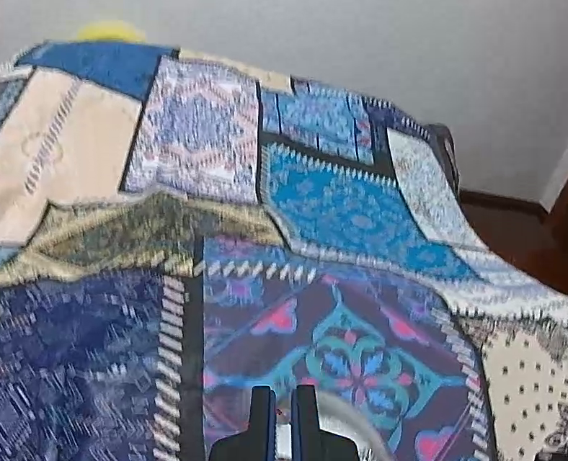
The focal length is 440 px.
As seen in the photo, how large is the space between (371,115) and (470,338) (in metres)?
0.54

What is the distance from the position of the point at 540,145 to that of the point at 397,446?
211.9 cm

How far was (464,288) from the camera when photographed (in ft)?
1.42

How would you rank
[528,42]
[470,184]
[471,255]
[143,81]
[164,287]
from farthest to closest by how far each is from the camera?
1. [470,184]
2. [528,42]
3. [143,81]
4. [471,255]
5. [164,287]

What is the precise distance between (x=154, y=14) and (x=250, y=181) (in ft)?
3.12

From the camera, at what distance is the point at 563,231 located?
1964mm

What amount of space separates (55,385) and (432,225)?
0.55 meters

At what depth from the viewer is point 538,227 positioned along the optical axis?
6.726 ft

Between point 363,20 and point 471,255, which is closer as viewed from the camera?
point 471,255

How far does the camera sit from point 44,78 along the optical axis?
514 millimetres

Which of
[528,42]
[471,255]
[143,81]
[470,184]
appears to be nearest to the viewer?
[471,255]

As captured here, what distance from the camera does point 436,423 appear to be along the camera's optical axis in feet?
0.81

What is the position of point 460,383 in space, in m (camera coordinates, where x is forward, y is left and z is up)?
(0.272, -0.121, -0.102)

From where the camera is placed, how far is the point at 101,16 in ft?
3.81

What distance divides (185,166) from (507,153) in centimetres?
179.7

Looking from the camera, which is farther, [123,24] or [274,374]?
[123,24]

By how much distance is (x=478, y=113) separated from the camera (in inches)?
67.19

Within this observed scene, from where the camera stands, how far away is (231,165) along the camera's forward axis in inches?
22.67

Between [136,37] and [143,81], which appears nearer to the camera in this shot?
[143,81]

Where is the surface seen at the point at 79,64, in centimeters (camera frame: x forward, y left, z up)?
(57.1, 29.6, 25.2)

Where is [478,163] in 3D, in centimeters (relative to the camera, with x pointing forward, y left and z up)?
(188.1, -88.6, 32.5)

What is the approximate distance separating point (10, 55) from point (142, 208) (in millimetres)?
1144

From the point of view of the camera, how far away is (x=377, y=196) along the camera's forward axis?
642 millimetres
